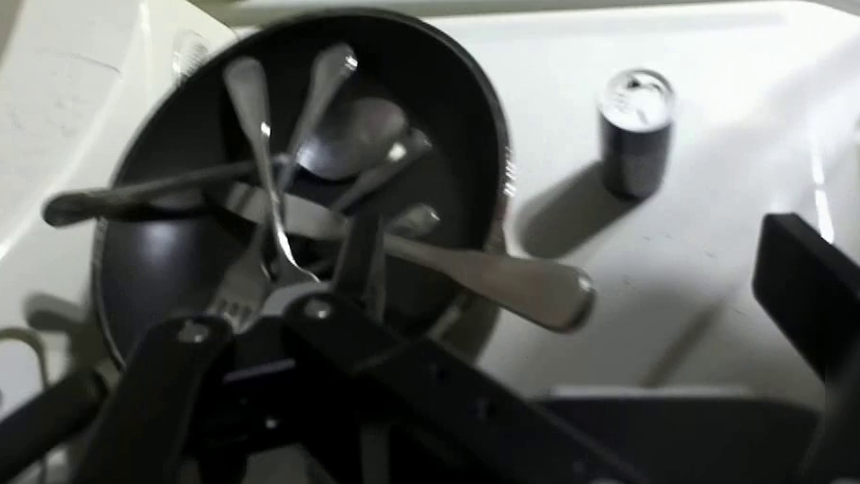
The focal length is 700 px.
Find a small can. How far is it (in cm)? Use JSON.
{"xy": [636, 138], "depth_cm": 34.8}
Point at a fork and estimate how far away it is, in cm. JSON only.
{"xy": [240, 294], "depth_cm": 32.5}
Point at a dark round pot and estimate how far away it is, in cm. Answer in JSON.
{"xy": [452, 96], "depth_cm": 32.6}
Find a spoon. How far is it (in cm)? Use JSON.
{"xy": [351, 138], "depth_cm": 34.4}
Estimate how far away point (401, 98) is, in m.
0.348
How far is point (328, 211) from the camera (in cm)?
32.1
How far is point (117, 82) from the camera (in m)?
0.456
